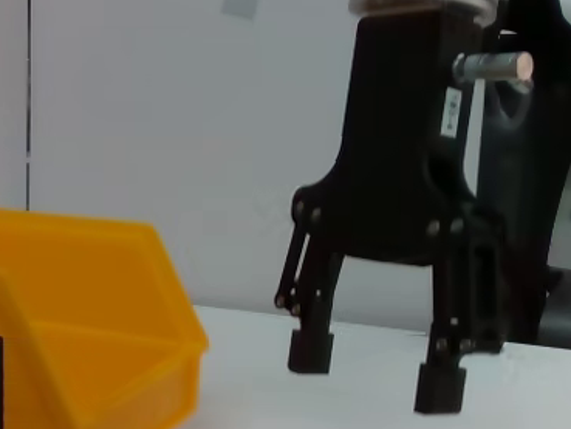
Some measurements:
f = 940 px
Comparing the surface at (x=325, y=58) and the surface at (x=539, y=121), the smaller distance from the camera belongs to the surface at (x=325, y=58).
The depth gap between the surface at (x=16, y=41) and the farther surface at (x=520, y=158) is 72.3 cm.
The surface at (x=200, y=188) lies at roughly 82.3 cm from the camera.
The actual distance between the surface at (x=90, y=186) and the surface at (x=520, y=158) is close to 88.7 cm.
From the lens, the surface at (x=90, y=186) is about 84.4 cm away.
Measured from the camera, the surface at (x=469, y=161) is 78.0 cm away.
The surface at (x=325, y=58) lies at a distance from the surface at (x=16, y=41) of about 27.4 cm.
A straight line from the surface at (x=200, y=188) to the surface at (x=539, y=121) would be 85.6 cm long.
